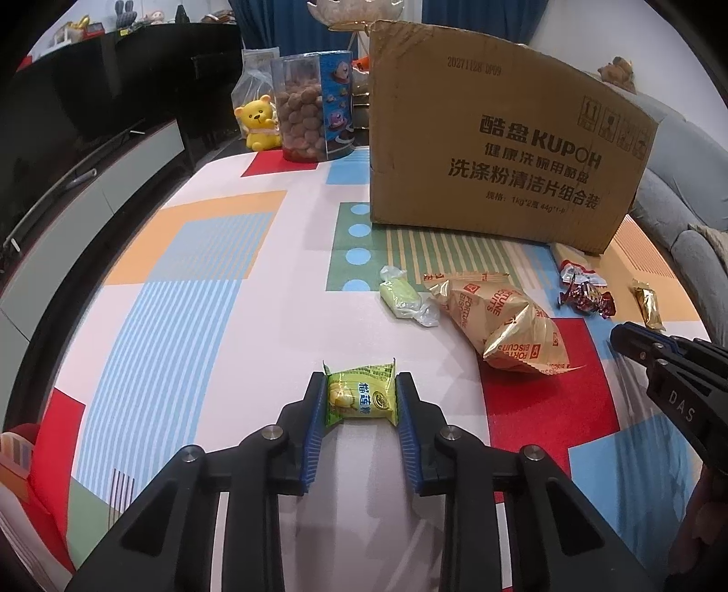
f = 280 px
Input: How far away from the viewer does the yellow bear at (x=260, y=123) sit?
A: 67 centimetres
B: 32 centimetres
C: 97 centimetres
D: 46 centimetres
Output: B
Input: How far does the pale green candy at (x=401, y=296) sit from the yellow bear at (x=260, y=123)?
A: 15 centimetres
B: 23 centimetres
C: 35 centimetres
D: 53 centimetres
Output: C
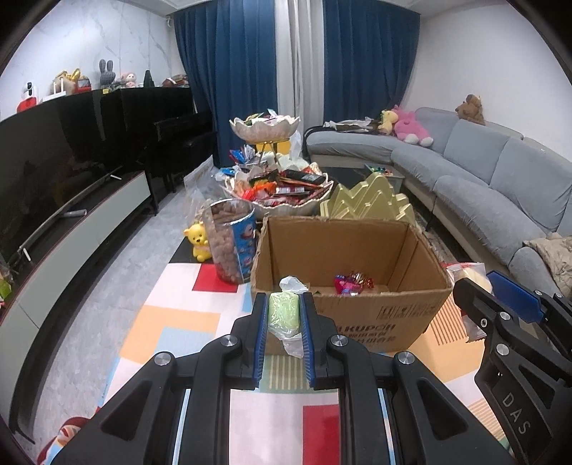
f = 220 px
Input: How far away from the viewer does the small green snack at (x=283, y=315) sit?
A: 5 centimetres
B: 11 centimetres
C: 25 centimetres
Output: B
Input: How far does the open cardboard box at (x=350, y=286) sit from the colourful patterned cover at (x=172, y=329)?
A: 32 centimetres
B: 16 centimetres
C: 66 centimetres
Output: A
